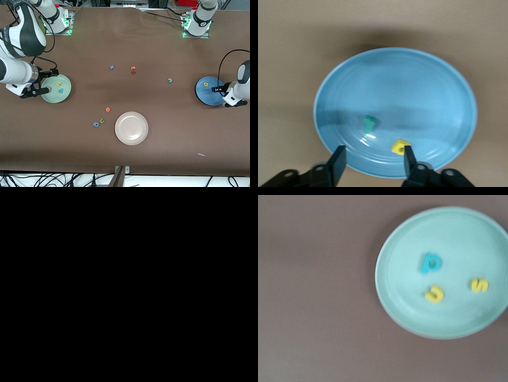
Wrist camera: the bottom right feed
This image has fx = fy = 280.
the green plate located at [397, 298] camera distance:
0.420 m
distance the surface at [321, 203] to the green plate located at [397, 298]:
0.172 m
distance from camera to the surface at [321, 203]:
0.381 m
camera-to-surface at [447, 272] distance:
0.397 m
